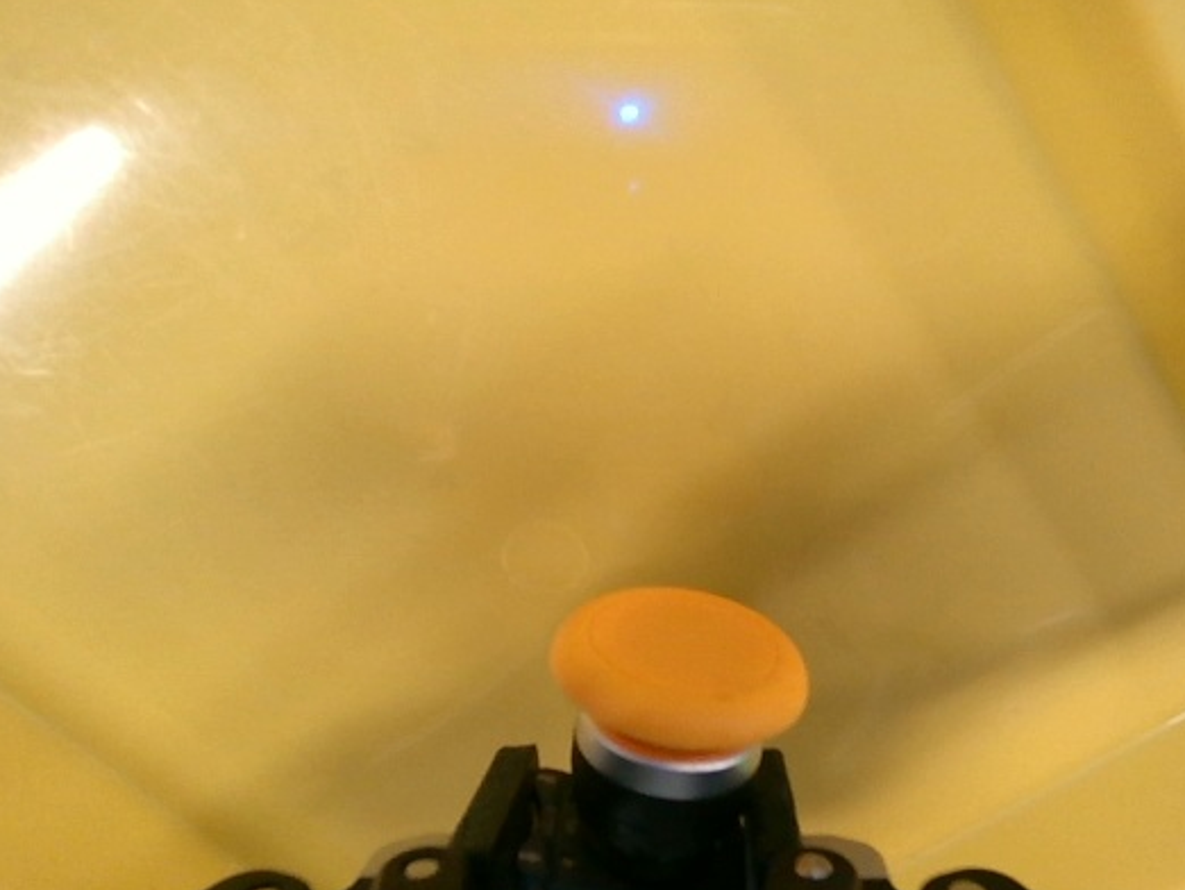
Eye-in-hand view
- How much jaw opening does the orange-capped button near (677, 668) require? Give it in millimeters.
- Around 37 millimeters, I'd say.
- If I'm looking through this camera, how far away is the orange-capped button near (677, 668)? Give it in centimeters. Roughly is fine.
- Somewhere near 12 centimeters.
